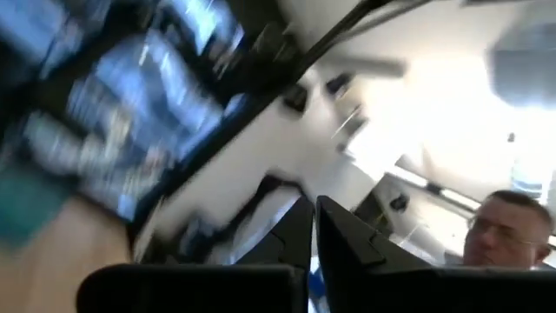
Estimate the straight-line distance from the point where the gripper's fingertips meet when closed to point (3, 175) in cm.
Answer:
64.5

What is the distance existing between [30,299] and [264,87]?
42.9 centimetres

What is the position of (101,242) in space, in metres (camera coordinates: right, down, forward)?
(-0.379, 0.175, 0.589)

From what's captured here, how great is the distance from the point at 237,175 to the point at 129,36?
295.8 cm

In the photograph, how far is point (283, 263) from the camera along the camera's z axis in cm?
5.8

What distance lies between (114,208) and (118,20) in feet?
1.55

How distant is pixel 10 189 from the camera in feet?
1.61

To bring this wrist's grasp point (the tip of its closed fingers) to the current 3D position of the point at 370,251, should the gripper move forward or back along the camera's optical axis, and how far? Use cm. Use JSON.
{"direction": "back", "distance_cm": 4.8}

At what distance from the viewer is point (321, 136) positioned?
374.1 cm

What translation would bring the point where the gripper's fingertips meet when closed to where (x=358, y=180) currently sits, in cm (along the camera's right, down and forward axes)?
(102.5, 26.0, 362.8)

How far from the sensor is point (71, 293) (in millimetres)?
413

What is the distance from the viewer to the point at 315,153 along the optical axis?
146.83 inches

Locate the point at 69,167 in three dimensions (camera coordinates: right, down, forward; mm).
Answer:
(-526, 20, 692)

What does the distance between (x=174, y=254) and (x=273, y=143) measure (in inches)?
112.46

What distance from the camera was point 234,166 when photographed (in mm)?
3552

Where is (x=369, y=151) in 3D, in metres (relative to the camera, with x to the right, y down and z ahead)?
(1.098, -0.095, 3.461)

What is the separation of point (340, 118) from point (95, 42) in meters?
3.40

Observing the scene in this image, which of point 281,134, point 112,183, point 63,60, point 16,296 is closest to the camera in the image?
point 16,296

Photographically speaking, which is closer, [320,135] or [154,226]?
[154,226]

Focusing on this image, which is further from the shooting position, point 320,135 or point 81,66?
point 320,135

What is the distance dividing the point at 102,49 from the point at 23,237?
0.42 meters

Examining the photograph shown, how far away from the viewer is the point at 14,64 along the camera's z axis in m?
0.59

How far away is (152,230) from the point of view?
822 mm

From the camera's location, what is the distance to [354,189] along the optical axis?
3731 millimetres

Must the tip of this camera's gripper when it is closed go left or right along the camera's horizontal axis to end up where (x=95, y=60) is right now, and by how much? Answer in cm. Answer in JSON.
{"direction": "left", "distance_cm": 42.6}

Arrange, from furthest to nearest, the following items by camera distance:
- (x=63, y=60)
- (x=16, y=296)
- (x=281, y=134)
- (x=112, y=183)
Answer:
(x=281, y=134) > (x=112, y=183) > (x=63, y=60) > (x=16, y=296)
